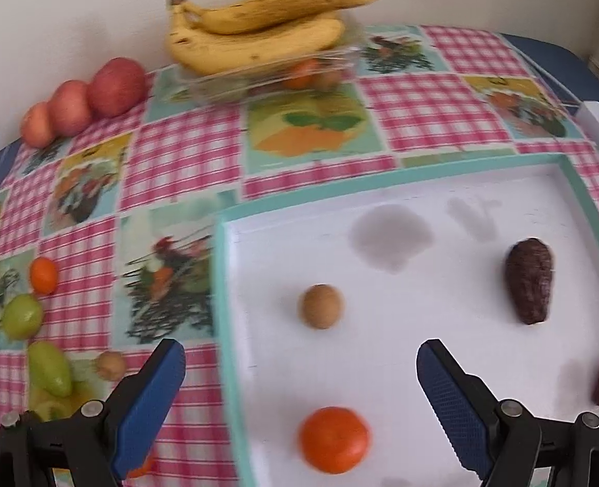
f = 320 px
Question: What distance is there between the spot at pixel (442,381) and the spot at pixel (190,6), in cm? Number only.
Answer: 34.9

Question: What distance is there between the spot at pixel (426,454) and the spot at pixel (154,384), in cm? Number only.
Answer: 16.1

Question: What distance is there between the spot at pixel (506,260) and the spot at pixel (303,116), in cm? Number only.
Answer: 20.7

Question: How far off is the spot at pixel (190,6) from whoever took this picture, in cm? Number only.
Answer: 23.5

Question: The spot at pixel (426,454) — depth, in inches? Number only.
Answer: 5.9

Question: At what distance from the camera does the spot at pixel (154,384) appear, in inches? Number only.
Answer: 3.2

